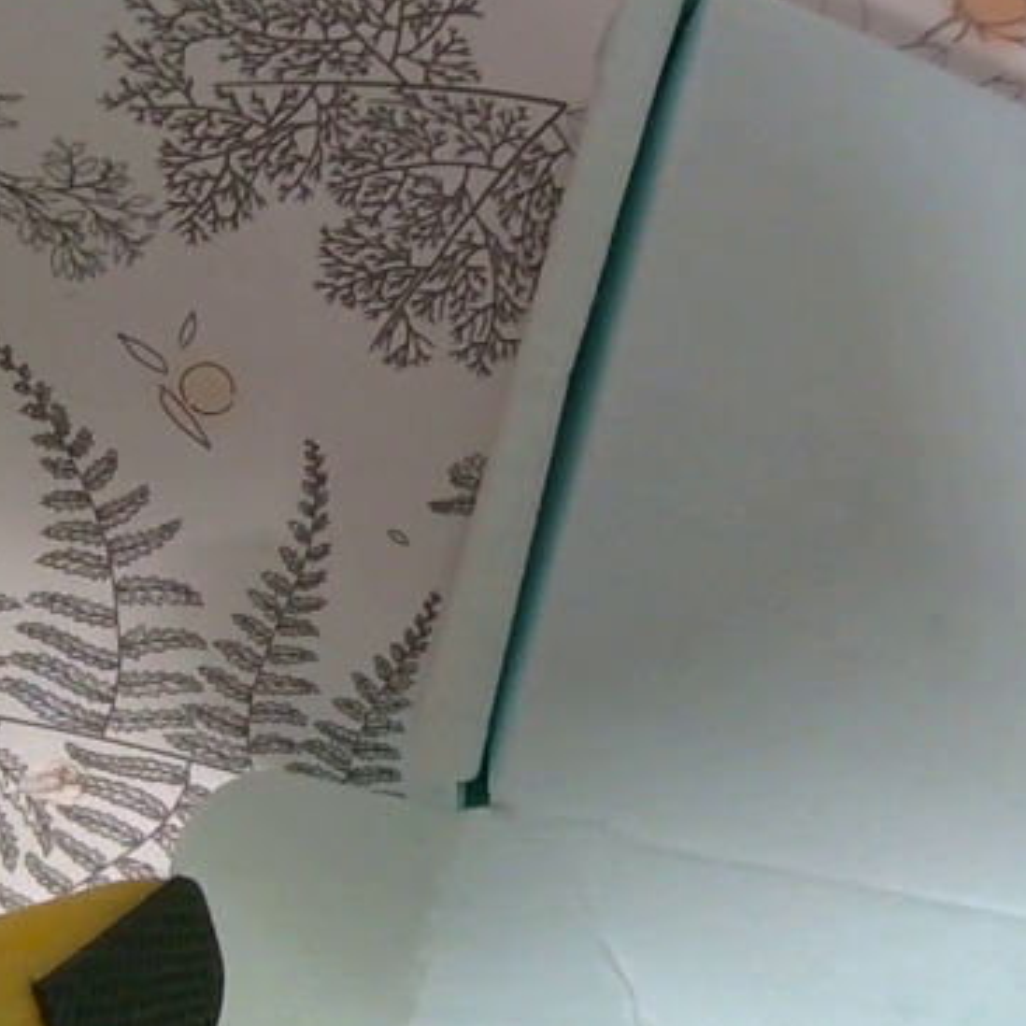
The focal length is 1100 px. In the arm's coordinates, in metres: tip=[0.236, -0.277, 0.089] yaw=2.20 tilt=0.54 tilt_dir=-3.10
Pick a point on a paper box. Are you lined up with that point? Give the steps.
Paper box: pixel (993, 469)
Where the gripper would land: (563, 789)
Offset right in the image ≈ 0.057 m
Offset up in the image ≈ 0.040 m
Image right, in the arm's axes = (cos(yaw), sin(yaw)) = (cos(2.20), sin(2.20)) = (-0.589, 0.808)
Image up, in the arm's axes = (-sin(yaw), cos(yaw)) = (-0.808, -0.589)
Move = offset right × image right + offset up × image up = 0.057 × (-0.589, 0.808) + 0.040 × (-0.808, -0.589) = (-0.066, 0.022) m
Goal = tip + move = (0.236, -0.277) + (-0.066, 0.022) = (0.170, -0.255) m
Length of the move = √((-0.066)² + 0.022²) = 0.070 m
Lined up (within 0.02 m)? 0.070 ≥ 0.02, so no
